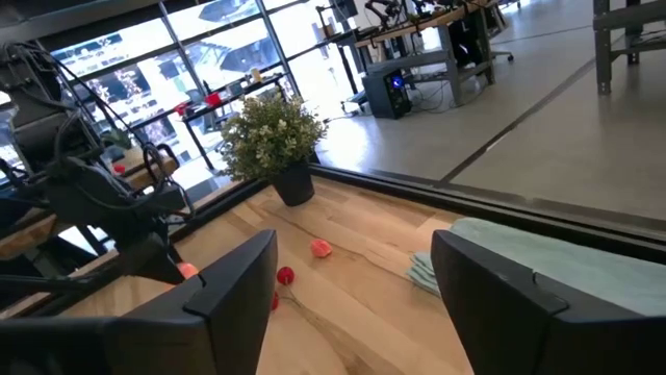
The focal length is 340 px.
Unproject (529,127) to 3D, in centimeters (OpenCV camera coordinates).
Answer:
(127.2, -39.2, 217.3)

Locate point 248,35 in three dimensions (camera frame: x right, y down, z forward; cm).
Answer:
(-90.9, -163.6, 362.0)

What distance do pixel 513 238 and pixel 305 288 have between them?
257mm

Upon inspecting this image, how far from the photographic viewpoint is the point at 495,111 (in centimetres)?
253.5

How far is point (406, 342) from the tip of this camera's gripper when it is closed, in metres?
0.253

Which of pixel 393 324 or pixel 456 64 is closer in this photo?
pixel 393 324

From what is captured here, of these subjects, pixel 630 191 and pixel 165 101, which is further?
pixel 165 101

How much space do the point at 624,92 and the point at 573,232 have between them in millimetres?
2507

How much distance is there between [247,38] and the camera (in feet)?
11.884

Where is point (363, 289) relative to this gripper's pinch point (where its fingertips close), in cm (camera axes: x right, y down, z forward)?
(2.6, 10.1, 29.2)

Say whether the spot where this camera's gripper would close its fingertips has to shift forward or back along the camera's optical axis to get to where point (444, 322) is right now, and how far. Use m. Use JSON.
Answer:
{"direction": "forward", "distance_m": 0.215}

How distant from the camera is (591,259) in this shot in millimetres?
320

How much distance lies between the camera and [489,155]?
205.7cm

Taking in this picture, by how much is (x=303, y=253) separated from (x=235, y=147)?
0.209m

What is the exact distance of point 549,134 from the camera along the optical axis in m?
2.011

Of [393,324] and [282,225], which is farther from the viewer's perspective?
[282,225]

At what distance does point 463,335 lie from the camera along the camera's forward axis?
0.088 meters

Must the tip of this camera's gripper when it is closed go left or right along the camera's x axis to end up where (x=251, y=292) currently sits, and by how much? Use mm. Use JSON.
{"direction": "left", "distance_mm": 29}

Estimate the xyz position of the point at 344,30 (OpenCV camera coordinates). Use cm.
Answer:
(11.8, -150.2, 321.8)

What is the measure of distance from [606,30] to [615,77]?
1.968 feet

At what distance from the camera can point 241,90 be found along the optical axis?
3351 mm

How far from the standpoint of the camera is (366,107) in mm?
3533

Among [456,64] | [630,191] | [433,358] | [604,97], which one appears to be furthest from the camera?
[456,64]

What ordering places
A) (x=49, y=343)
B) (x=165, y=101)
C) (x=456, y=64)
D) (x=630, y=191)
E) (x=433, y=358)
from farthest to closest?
(x=165, y=101) → (x=456, y=64) → (x=630, y=191) → (x=433, y=358) → (x=49, y=343)

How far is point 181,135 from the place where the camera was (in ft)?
11.607

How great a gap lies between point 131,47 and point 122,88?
42.4 cm

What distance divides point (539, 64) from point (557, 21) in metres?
1.215
